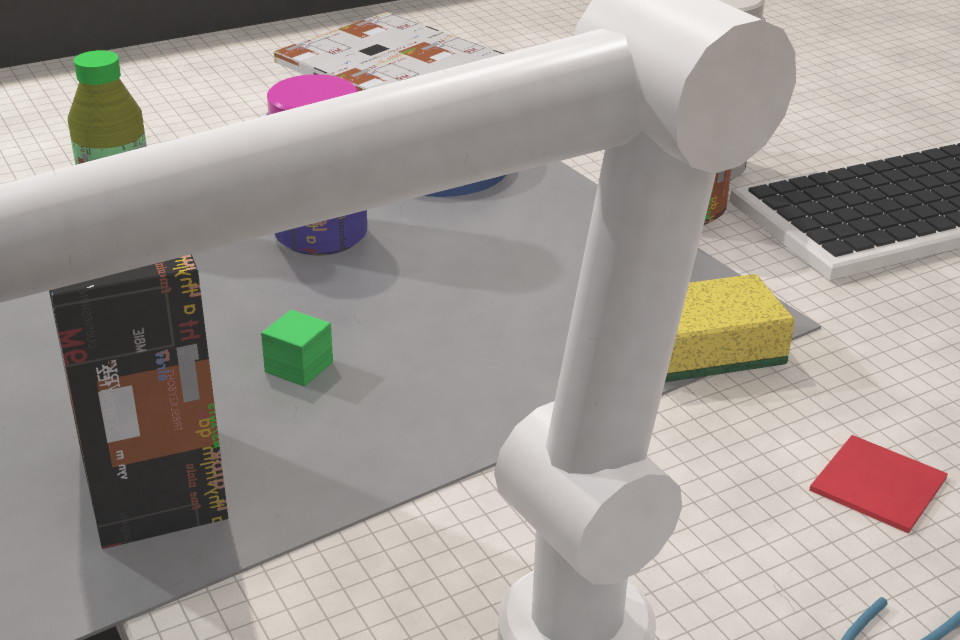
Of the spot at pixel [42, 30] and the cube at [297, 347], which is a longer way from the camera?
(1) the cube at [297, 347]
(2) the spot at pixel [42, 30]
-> 2
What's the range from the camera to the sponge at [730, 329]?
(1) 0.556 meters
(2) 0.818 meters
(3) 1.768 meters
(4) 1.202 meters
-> 2
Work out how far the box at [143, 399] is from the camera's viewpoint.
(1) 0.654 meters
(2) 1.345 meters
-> 1
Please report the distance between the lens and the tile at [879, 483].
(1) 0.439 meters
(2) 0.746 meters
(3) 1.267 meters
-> 2
